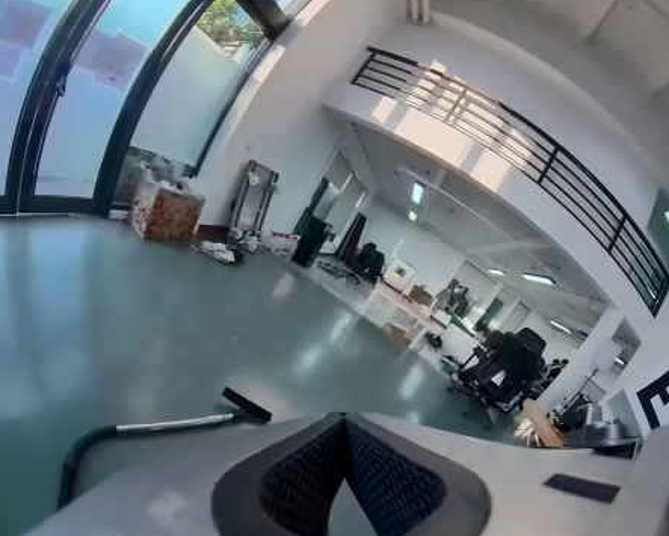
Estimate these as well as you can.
**Is the wand near x=177, y=425 set back farther from the camera than pixel x=337, y=180?
[1] No
[2] Yes**
1

**Work out how far pixel x=447, y=150 is from the camera's viewpoint.
[1] 9 feet
[2] 5 feet**
1

**Could you figure out which of pixel x=410, y=168 and pixel x=245, y=274 is farther away?
[1] pixel x=245, y=274
[2] pixel x=410, y=168**
2

